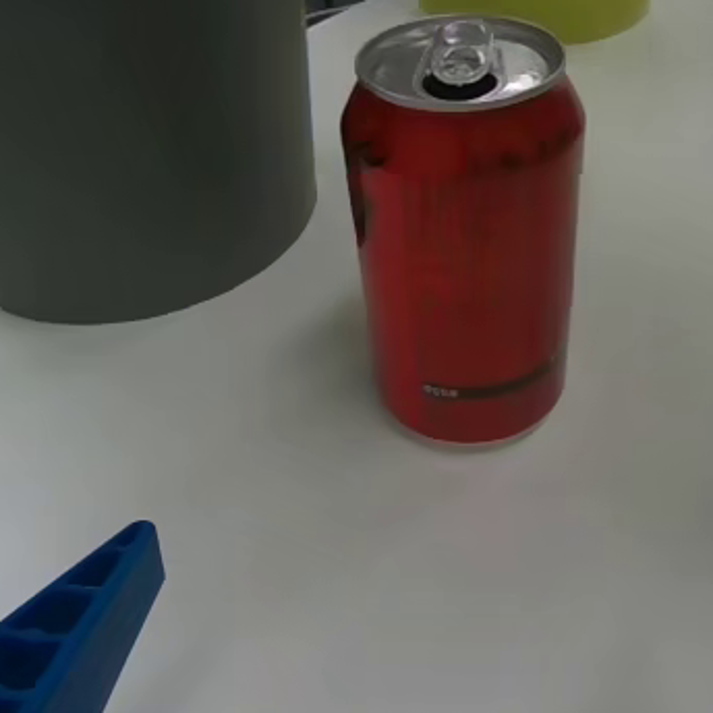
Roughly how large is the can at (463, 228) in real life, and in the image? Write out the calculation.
Real size ~ 12.9 cm
Endpoints: (463, 19), (463, 442)
Size in pixels = 442 - 19 = 423 px
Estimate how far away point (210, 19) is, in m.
0.273
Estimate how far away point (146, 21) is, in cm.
25.8
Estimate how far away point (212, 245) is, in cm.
32.4
